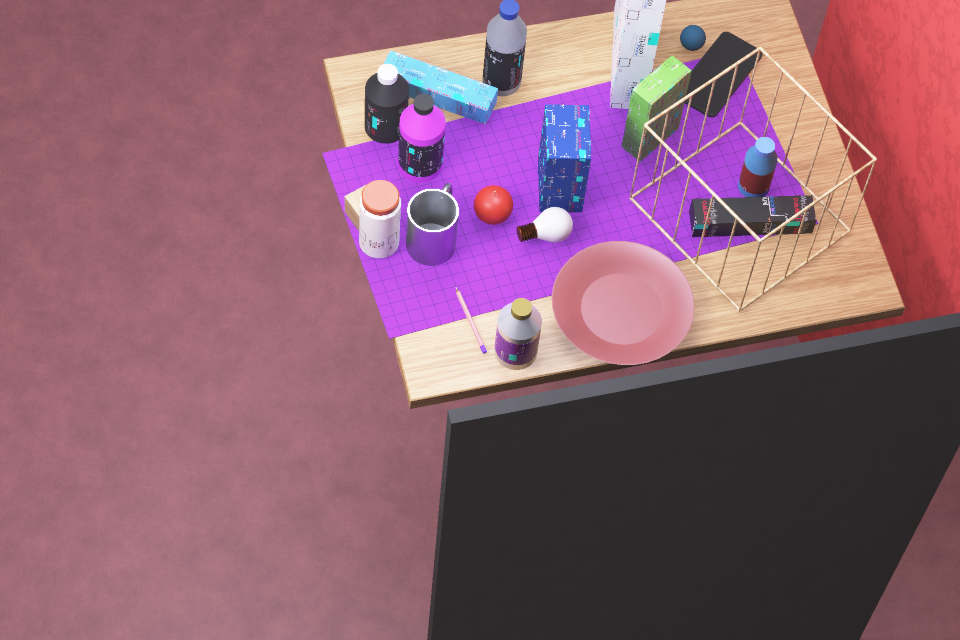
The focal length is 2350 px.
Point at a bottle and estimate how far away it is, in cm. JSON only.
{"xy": [421, 140], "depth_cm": 352.4}
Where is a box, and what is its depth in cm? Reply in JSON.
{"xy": [653, 103], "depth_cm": 353.0}
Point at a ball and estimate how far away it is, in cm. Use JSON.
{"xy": [693, 37], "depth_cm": 374.5}
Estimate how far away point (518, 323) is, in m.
3.383
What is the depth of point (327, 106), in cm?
468.5
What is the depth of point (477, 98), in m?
3.661
